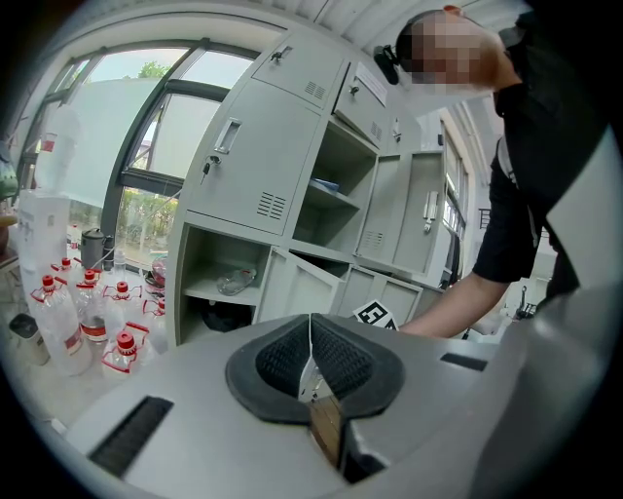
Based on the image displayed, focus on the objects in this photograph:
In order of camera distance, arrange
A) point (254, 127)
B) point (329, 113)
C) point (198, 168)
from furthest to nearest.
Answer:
point (329, 113) > point (254, 127) > point (198, 168)

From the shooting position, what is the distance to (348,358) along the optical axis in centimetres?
6.5

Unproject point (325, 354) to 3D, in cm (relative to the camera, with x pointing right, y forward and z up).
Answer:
(1.0, 8.3, -7.1)

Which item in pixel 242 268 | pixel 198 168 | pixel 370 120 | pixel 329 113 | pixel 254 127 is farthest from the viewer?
pixel 242 268

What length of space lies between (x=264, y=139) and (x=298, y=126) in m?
0.121

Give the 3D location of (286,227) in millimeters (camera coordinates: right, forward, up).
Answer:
(-69, 419, 53)

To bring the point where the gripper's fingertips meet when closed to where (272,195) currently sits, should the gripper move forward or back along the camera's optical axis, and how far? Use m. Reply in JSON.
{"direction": "forward", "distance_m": 0.277}

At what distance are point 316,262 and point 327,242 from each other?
0.119m

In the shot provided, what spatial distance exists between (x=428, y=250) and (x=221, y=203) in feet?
1.975

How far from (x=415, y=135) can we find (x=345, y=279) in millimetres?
897

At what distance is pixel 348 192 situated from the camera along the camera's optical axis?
67.6 centimetres

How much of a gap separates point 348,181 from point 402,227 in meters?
0.378

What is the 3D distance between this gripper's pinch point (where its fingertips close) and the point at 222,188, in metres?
0.379

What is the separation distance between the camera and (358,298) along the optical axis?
51.4cm

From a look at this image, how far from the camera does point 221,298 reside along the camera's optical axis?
0.420m

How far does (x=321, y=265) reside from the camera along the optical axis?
2.356 feet

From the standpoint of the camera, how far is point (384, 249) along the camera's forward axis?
471mm

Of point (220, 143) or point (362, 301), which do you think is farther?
point (362, 301)

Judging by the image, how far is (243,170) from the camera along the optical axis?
1.129 feet

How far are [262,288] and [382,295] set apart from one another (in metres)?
0.393

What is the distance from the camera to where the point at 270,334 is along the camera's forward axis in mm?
74

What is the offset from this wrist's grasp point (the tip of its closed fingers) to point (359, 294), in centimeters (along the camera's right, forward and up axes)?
(17.5, 40.4, -12.9)

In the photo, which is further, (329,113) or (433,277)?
(433,277)

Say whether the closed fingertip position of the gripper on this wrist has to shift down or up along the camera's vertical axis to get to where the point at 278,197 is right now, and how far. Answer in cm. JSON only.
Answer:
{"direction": "up", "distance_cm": 19.0}

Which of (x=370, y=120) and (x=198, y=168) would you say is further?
(x=370, y=120)

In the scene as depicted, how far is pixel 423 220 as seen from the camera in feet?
1.289

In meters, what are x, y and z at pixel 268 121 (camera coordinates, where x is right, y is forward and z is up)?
(-0.122, 0.341, 0.361)
